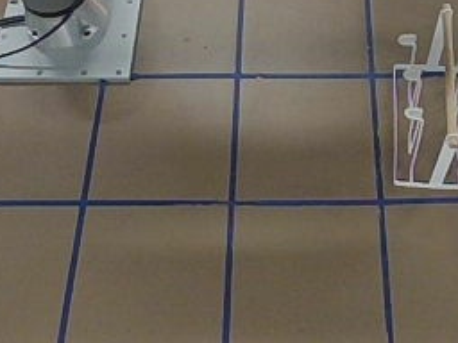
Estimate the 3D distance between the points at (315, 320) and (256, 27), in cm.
54.1
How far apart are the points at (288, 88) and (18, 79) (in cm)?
48.1
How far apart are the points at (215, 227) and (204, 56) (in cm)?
32.9
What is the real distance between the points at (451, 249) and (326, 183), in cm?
22.2
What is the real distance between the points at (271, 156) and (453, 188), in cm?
30.3
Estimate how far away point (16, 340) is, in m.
0.959
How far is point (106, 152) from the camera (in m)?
1.112
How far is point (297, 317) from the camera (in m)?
0.975
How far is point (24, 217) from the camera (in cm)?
105.4
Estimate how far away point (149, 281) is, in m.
1.002
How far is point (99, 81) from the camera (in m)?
1.178
